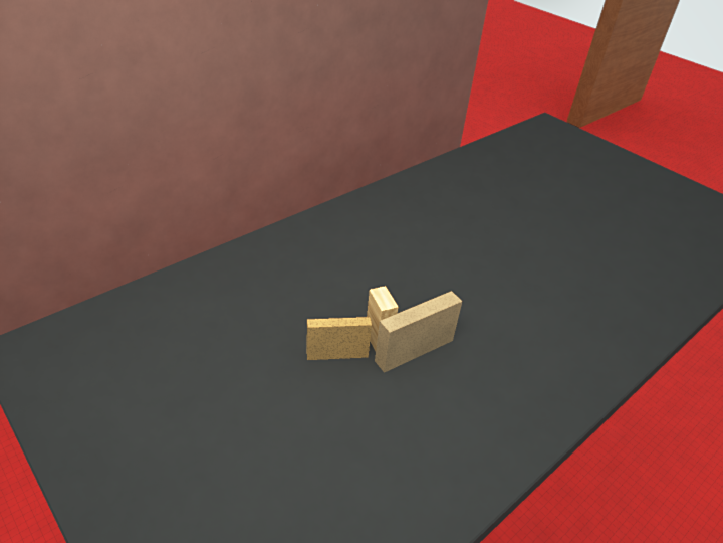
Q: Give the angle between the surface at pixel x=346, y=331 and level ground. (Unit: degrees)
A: 89 deg.
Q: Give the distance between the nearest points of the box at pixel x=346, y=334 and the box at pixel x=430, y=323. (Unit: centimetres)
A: 1.0 cm.
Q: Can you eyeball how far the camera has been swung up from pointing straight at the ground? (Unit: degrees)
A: 50 deg.
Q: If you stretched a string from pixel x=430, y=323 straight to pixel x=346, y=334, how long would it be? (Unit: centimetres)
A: 10.3 cm.
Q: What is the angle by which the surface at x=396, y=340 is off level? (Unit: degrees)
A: 90 deg.
